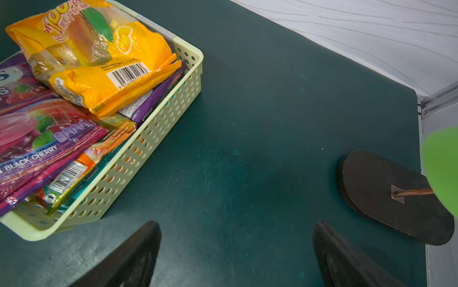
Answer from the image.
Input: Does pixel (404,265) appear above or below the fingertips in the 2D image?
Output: below
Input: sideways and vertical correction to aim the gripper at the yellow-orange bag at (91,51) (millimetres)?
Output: left by 182 mm, up by 91 mm
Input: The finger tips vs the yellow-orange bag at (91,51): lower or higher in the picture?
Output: lower
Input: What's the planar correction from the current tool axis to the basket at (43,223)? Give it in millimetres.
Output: left by 206 mm, down by 64 mm
